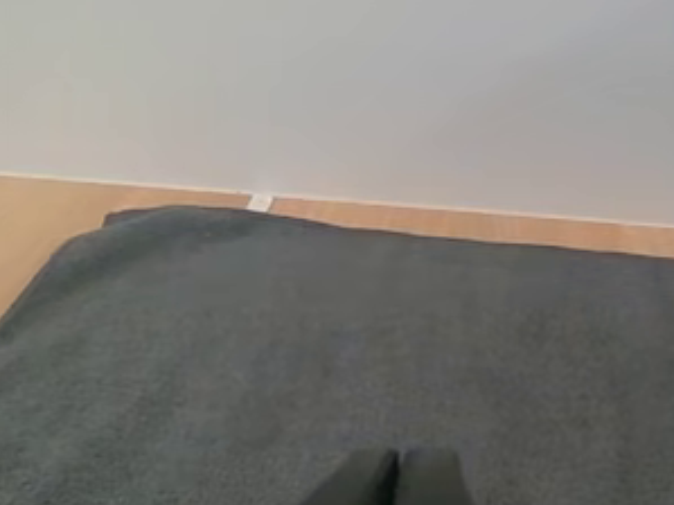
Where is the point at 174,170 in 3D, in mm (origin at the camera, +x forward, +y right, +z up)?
(516, -88, 46)

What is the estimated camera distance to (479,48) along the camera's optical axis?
17.32 inches

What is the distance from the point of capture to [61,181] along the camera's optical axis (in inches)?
20.88

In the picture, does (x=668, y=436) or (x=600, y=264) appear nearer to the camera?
(x=668, y=436)

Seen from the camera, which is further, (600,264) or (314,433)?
(600,264)

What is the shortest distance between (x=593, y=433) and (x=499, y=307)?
9.2 centimetres

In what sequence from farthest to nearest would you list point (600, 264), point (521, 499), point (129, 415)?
1. point (600, 264)
2. point (129, 415)
3. point (521, 499)

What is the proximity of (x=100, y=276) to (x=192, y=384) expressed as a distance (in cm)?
9.7

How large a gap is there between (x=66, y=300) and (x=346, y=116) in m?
0.167

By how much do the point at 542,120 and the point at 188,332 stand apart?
20.8 centimetres

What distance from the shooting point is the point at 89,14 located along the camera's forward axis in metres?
0.476

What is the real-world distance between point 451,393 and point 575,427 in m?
0.051

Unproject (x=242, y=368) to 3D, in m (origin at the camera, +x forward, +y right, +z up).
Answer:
(0.367, -0.037, -0.047)

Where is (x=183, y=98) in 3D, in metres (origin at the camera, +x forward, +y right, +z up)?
(0.490, -0.079, 0.082)

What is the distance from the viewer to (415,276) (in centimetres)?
42.7

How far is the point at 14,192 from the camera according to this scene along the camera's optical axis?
1.708 ft

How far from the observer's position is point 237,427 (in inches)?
13.25

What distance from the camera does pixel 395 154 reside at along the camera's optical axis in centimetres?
48.1

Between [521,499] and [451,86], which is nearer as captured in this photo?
[521,499]

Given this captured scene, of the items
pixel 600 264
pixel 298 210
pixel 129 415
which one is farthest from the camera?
pixel 298 210

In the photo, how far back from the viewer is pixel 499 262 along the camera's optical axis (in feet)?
1.428

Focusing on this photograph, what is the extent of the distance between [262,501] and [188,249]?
0.580ft

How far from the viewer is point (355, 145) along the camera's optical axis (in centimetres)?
48.3
